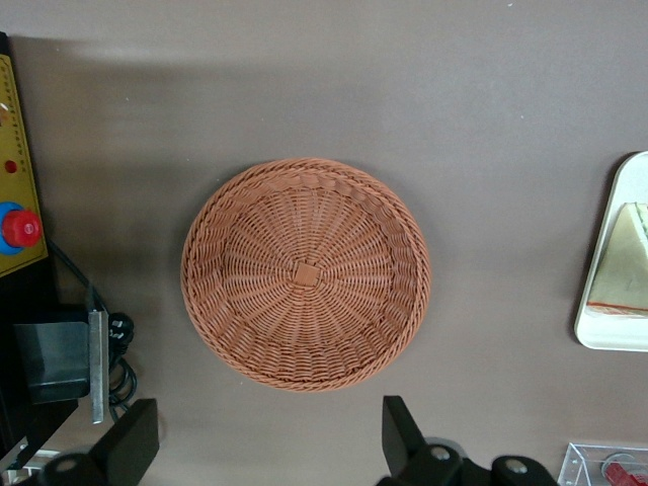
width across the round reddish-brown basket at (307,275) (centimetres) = 29.0
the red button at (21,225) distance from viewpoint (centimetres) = 41.7
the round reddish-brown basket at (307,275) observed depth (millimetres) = 500
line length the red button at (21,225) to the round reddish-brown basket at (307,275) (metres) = 0.318
